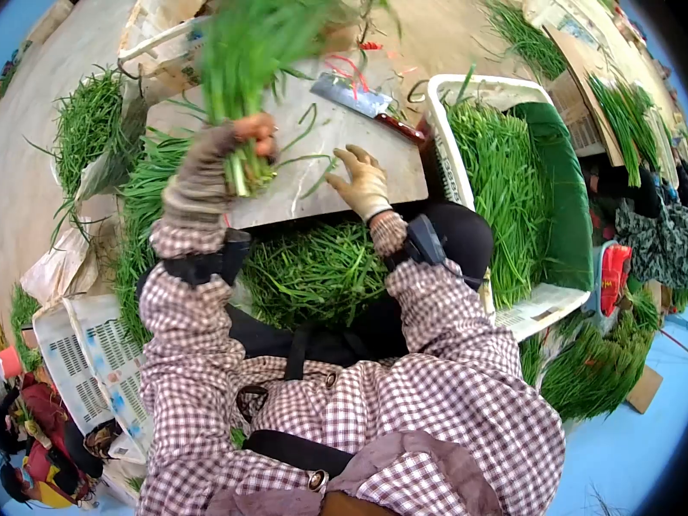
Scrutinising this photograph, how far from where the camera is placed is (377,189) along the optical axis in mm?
416

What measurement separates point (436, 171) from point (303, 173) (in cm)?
35.3

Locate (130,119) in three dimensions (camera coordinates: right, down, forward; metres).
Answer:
(-0.719, -0.492, 0.590)

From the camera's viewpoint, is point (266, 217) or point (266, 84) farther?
point (266, 217)

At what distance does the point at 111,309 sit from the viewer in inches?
32.47

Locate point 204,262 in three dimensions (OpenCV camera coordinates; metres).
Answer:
(-0.148, 0.005, 0.254)

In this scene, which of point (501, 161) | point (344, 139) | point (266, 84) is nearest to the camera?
point (266, 84)

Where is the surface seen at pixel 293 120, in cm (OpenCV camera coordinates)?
(-10.9, -31.4, 53.4)

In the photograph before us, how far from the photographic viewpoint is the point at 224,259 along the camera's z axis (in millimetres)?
286

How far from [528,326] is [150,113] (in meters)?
1.220

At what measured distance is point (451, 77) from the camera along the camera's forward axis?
0.498 m

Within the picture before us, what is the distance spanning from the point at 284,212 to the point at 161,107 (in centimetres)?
48.8

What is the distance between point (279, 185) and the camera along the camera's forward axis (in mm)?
540

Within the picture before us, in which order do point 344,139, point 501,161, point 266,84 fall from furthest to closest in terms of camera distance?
1. point 501,161
2. point 344,139
3. point 266,84

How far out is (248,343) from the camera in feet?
1.694

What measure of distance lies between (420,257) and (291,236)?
1.283 feet

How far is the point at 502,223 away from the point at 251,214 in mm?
674

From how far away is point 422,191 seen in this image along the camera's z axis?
55.6 centimetres

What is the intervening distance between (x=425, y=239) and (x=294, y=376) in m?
0.281

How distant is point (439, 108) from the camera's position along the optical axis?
19.63 inches

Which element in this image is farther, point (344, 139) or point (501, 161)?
point (501, 161)

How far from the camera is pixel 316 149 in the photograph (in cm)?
54.4

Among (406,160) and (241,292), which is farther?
(241,292)
